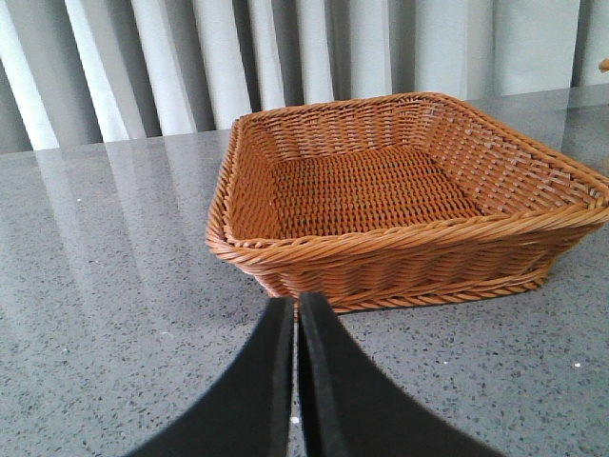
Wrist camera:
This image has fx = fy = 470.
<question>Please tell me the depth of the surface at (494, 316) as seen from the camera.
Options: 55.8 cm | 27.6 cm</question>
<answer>27.6 cm</answer>
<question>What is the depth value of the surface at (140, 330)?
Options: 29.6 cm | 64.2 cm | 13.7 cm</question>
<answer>29.6 cm</answer>
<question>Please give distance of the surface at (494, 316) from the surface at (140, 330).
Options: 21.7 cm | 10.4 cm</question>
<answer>21.7 cm</answer>
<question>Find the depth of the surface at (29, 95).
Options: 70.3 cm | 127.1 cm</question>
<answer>70.3 cm</answer>
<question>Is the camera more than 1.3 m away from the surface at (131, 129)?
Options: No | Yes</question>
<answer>No</answer>
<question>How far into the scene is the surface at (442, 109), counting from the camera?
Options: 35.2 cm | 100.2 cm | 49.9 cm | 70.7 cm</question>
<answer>49.9 cm</answer>
